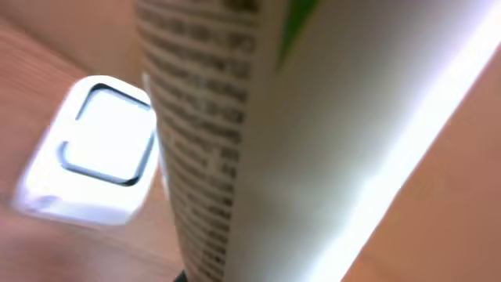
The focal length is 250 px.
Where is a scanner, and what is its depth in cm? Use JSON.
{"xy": [98, 153], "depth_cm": 22.2}
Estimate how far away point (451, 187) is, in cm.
34.4
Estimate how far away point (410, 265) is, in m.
0.525
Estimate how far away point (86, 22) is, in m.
0.281
